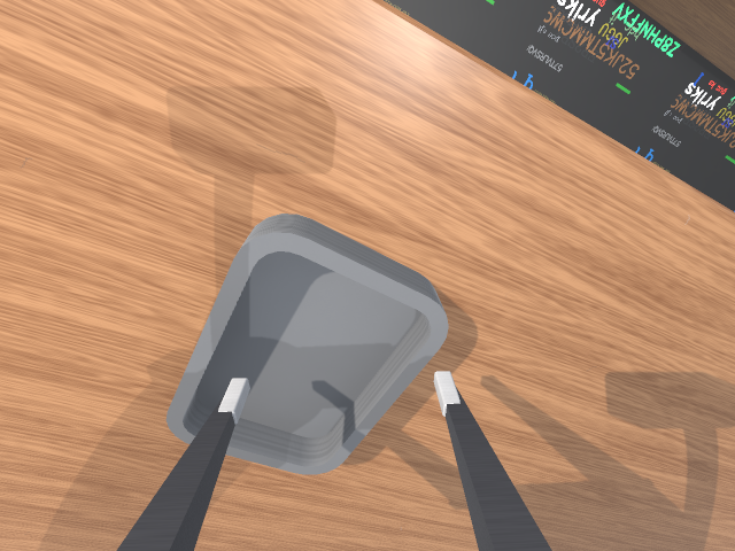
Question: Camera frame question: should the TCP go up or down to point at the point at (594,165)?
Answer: Shift up, then it points at the point at (594,165).

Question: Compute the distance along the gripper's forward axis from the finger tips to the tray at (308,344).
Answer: 2.9 centimetres along the approach axis.

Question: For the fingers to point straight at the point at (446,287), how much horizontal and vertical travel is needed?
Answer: Roughly 5.1 centimetres right and 2.7 centimetres up.

